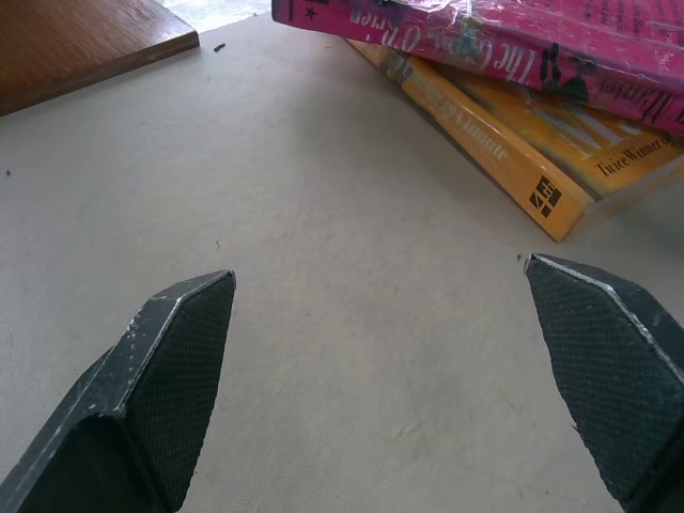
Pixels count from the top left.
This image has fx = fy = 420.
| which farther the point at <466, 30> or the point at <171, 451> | point at <466, 30> |
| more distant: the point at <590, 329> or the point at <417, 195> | point at <417, 195> |
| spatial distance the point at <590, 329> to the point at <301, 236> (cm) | 10.8 |
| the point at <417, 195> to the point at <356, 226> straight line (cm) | 3.2 |
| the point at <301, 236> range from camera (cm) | 16.4 |
